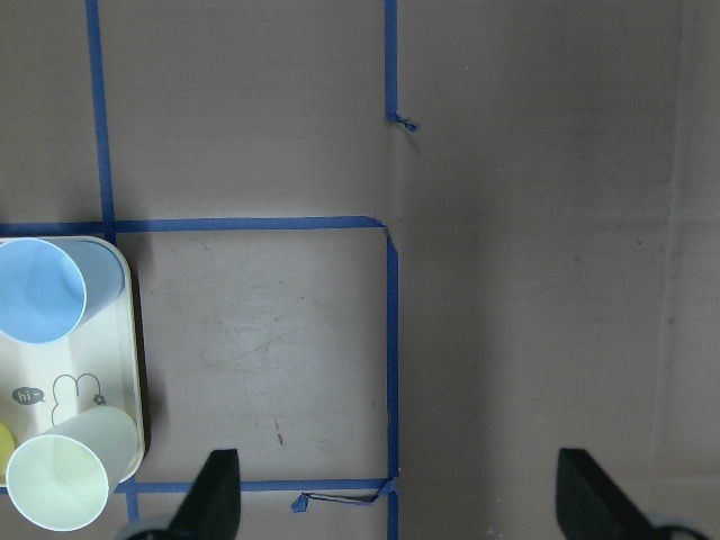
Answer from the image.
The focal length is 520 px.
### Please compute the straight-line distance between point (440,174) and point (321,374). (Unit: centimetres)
20.2

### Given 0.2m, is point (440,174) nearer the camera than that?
Nope.

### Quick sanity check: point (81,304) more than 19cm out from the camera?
Yep.

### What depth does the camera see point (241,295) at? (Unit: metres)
0.452

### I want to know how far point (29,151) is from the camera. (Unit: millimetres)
434

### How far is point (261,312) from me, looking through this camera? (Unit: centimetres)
45.4

